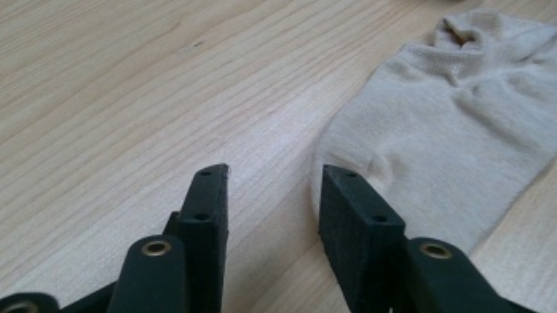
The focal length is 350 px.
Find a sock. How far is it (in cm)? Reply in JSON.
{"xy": [449, 130], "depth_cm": 15.9}
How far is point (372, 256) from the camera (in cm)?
7.3
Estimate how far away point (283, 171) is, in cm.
15.2
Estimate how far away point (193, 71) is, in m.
0.181
